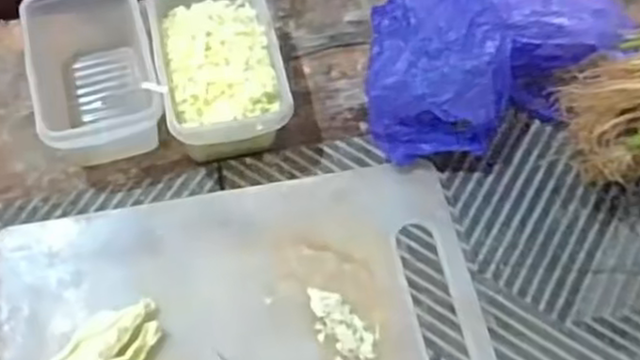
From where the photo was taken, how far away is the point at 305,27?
72.5 centimetres

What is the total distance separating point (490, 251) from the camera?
0.650 meters

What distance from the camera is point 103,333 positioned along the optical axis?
0.577 metres

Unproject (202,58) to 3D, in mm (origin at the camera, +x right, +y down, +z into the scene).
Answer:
(-104, -106, 606)

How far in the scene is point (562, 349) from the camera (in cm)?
62.8

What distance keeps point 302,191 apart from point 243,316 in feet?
0.398

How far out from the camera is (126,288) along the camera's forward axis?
0.595 m

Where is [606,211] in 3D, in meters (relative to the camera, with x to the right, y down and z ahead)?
(0.251, 0.024, 0.675)

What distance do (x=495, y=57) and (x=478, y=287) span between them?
195 millimetres

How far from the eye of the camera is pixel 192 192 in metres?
0.640

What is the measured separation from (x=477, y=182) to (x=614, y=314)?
0.151 meters

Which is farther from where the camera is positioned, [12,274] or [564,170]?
[564,170]

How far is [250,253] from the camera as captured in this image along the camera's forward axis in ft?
2.031

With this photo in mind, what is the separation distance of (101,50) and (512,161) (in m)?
0.414

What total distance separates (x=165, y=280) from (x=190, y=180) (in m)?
0.098

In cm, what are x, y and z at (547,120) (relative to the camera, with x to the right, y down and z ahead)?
(20.9, -5.8, 69.4)

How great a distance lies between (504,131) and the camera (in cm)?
68.4

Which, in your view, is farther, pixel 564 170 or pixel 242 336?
pixel 564 170

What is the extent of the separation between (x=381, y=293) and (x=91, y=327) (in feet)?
0.799

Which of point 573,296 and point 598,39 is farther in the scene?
point 573,296

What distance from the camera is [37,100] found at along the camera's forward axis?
55.7 centimetres
